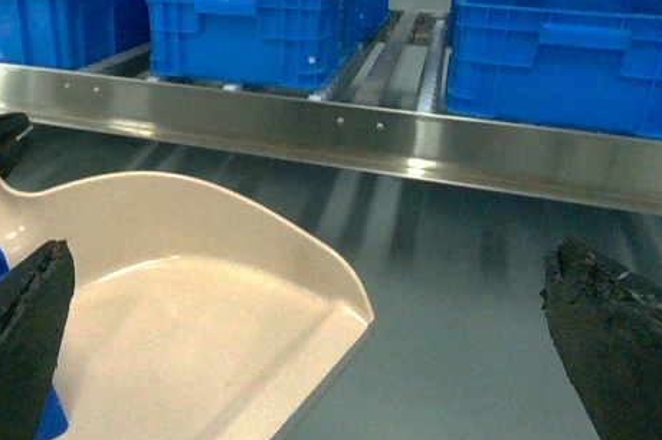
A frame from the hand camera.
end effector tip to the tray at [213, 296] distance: 9.2in
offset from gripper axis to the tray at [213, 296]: 1.3in left and 6.7in down
